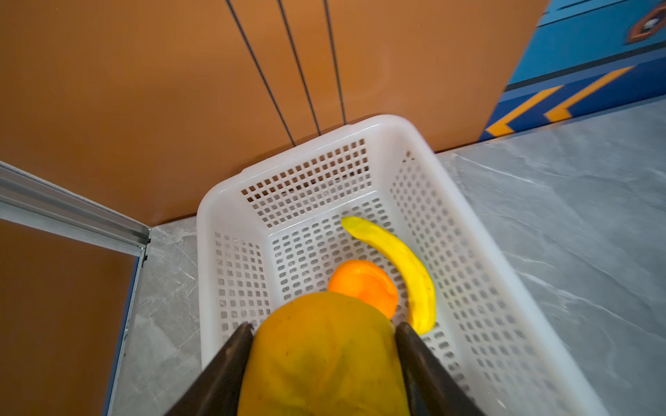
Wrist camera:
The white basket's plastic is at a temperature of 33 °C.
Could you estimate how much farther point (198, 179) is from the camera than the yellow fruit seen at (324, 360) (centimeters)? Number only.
27.1
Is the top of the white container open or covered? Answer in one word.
Open
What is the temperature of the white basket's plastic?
33 °C
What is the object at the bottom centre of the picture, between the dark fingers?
It is a rounded, yellow-orange object that looks like a fruit.
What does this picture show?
A gripper holds a rounded yellow-orange object over a white perforated plastic basket containing a yellow banana-shaped item and a round orange item, on a grey marbled surface.
